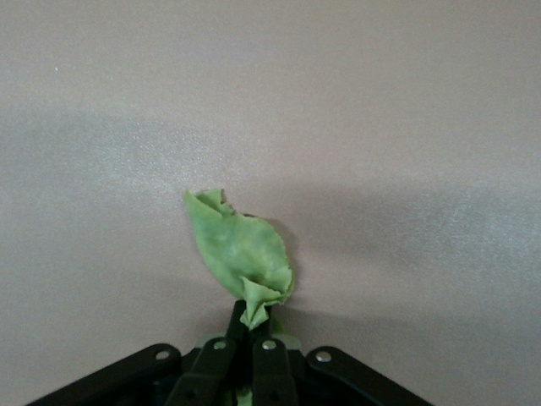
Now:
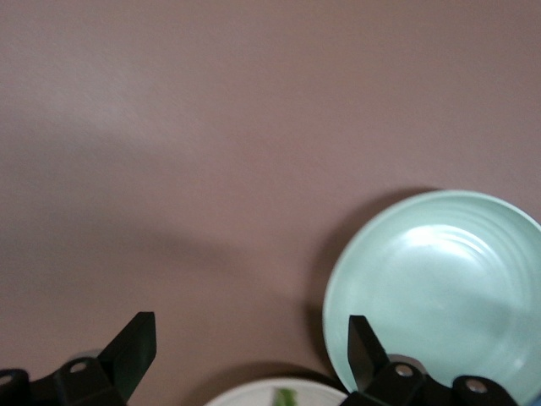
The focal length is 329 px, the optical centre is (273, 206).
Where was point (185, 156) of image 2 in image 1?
out of view
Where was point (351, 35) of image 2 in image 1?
out of view
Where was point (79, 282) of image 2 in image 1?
out of view
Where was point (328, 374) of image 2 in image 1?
out of view
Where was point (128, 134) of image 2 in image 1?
out of view
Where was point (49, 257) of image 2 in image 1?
out of view
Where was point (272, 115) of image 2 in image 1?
out of view
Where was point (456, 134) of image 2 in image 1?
out of view
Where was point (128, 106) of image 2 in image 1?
out of view
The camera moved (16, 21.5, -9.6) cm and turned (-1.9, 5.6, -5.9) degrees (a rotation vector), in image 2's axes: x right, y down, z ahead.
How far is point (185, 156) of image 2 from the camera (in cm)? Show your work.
Match in image 1: out of view, so can't triangulate
Depth by eye ≈ 26.8 cm
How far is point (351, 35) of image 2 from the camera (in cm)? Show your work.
Match in image 1: out of view, so can't triangulate
Depth by eye ≈ 26.4 cm
